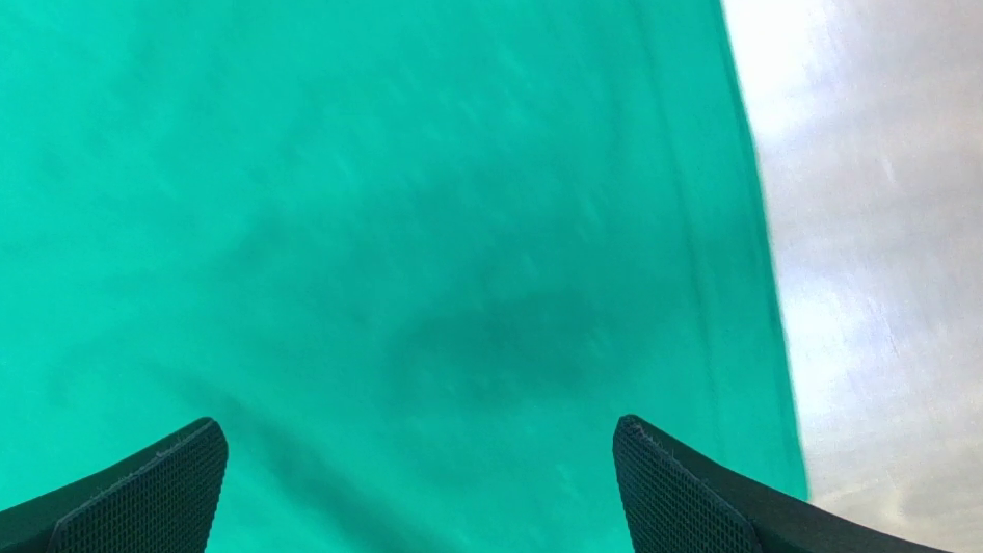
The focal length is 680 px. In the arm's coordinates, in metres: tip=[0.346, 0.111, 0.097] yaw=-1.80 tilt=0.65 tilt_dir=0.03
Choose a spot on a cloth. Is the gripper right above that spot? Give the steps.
Cloth: at (320, 247)
Going straight down, the gripper lands at: (474, 347)
Error right in the picture ≈ -0.052 m
Error up in the picture ≈ 0.034 m
Picture right, in the arm's axes = (cos(yaw), sin(yaw)) = (cos(-1.80), sin(-1.80)) = (-0.227, -0.974)
Picture up, in the arm's axes = (-sin(yaw), cos(yaw)) = (0.974, -0.227)
Move = error right × picture right + error up × picture up = -0.052 × (-0.227, -0.974) + 0.034 × (0.974, -0.227) = (0.045, 0.043) m
New position = tip + move = (0.346, 0.111) + (0.045, 0.043) = (0.391, 0.154) m
Length of the move = √(0.045² + 0.043²) = 0.062 m
Lined up (within 0.02 m)? 0.062 ≥ 0.02, so no
